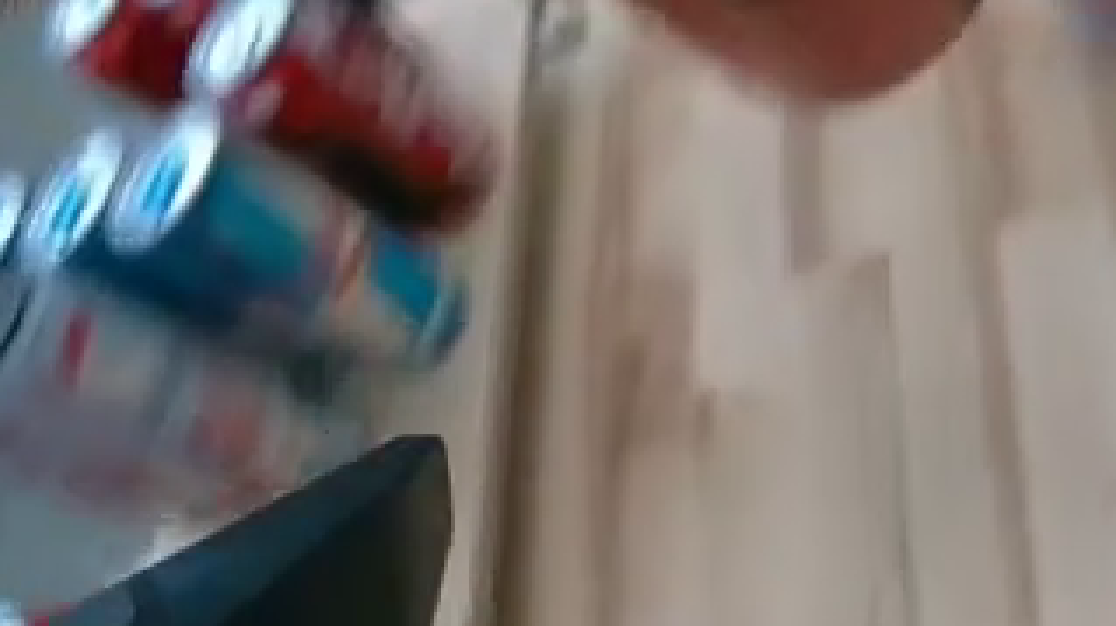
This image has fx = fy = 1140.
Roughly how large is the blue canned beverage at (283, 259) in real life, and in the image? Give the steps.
Physical size ~ 13.7 cm
Opposite edges: (135, 167), (438, 356)
Size in the image = sqrt((438 - 135)**2 + (356 - 167)**2) = 357 px
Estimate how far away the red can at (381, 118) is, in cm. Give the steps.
Physical size ~ 13.1 cm
Opposite edges: (212, 14), (492, 187)
Size in the image = sqrt((492 - 212)**2 + (187 - 14)**2) = 329 px
Distance = focal length * physical size / size in the image = 1140 * 13.1 / 329 = 45.4 cm
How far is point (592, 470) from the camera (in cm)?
48.0
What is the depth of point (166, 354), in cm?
40.3
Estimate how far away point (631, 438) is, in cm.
47.8
